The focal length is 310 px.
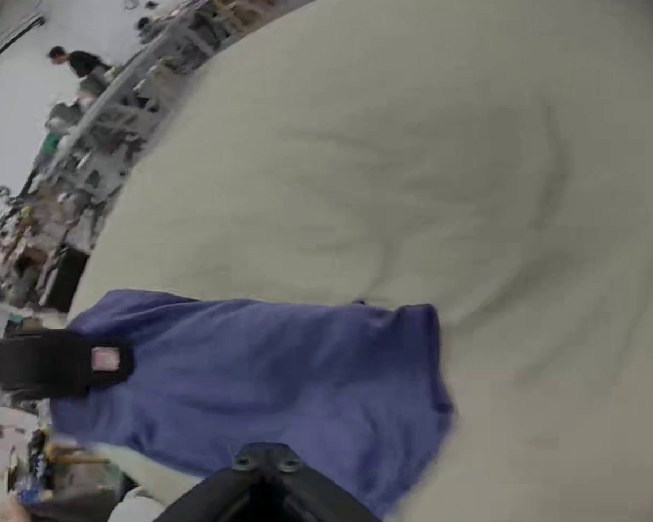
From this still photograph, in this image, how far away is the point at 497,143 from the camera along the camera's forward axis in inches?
11.37

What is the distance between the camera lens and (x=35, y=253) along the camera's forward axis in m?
2.574

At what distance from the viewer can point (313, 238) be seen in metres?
0.340

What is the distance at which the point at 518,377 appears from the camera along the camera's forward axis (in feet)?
0.617

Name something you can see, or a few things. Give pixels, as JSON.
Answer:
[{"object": "shirt", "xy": [251, 362]}]

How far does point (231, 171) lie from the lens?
0.507 m

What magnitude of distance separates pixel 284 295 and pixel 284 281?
0.057ft

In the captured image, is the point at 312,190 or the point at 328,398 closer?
the point at 328,398

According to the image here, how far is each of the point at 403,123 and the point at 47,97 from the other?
11.179m

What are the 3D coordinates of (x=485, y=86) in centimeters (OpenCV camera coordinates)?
(21.4, -23.0, 33.4)

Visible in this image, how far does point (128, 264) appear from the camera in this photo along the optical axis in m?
0.564

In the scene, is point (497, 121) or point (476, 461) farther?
point (497, 121)

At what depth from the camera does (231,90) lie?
2.450ft

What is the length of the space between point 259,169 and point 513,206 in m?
0.354

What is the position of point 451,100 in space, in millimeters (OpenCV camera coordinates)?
(165, -206, 348)

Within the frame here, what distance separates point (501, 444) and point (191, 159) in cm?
72.3

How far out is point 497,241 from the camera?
24.4cm

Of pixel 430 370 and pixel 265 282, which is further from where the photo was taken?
pixel 265 282
